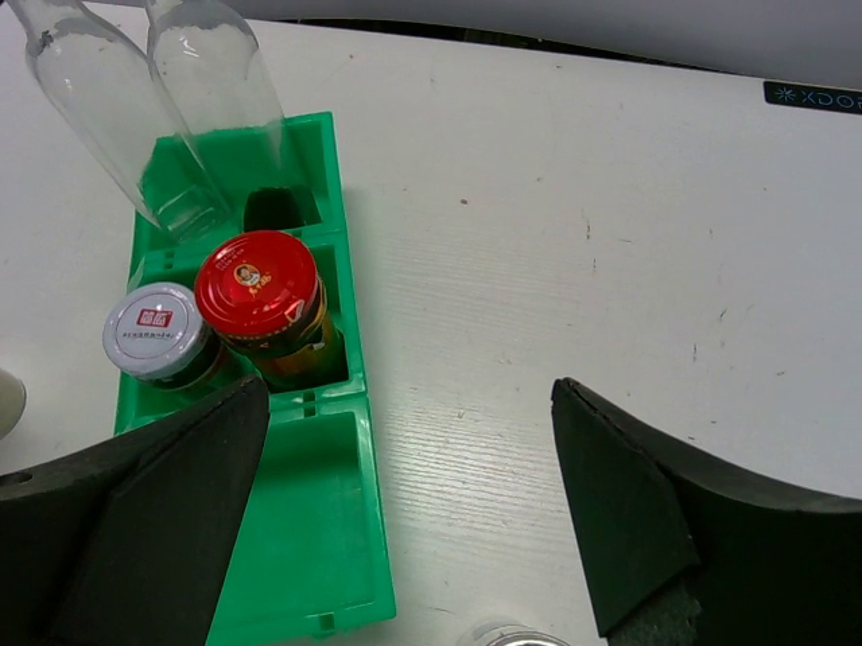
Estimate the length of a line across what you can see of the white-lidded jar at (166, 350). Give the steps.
True span: about 7.2 cm
Edge pixels: (129, 295), (195, 391)
Span in the image = sqrt((195 - 129)^2 + (391 - 295)^2) = 116 px
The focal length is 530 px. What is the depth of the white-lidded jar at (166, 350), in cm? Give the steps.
Distance from the camera = focal length * true span / span in the image = 530 * 7.2 / 116 = 32.9 cm
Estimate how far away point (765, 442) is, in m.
0.37
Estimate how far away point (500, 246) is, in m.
0.45
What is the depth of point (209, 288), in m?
0.28
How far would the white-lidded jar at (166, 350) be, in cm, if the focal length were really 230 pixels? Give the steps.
Distance from the camera = focal length * true span / span in the image = 230 * 7.2 / 116 = 14.3 cm
